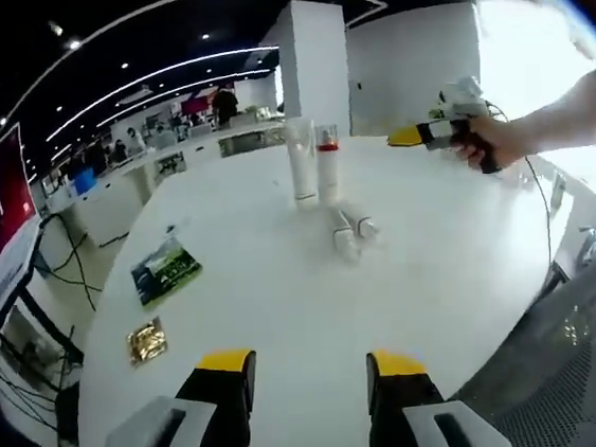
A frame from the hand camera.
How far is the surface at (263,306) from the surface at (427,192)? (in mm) Roughly 483 mm
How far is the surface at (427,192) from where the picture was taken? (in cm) Roughly 50.3 cm
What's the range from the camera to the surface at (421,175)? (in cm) Roughly 61.4 cm
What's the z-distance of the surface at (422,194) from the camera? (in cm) Roughly 49.3 cm
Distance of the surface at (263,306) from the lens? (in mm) Roughly 258 mm
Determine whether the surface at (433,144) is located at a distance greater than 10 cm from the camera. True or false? True
